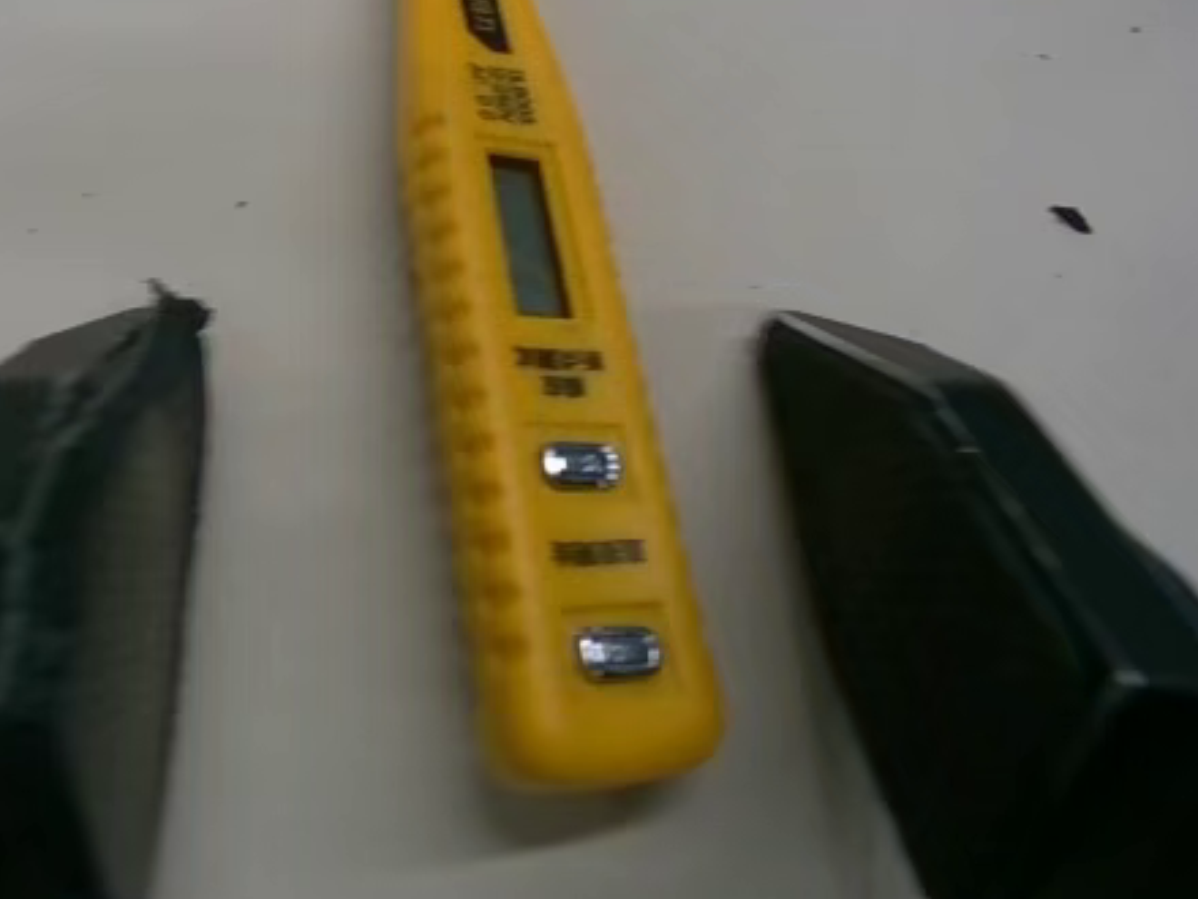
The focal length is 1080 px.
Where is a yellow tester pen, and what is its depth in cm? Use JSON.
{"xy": [589, 647], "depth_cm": 7.7}
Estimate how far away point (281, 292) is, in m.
0.102
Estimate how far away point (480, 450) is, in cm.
8.3
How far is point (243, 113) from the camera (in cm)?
11.3
